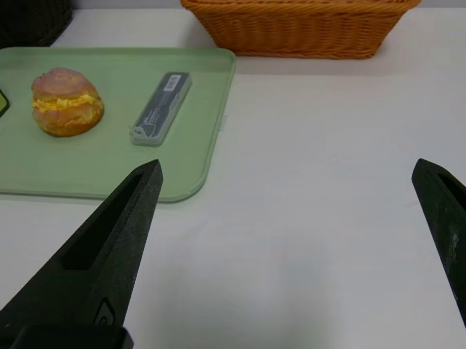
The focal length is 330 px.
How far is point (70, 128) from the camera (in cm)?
36.7
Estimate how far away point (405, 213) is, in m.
0.296
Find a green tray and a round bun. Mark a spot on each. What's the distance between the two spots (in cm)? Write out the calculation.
Green tray: pixel (15, 161), depth: about 36.0 cm
Round bun: pixel (67, 101), depth: about 35.6 cm
Difference across the image: about 8.8 cm
Depth difference = 36.0 - 35.6 = 0.4 cm
Distance = sqrt(difference across the image^2 + depth difference^2) = sqrt(8.8^2 + 0.4^2) = 8.8 cm
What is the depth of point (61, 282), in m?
0.068
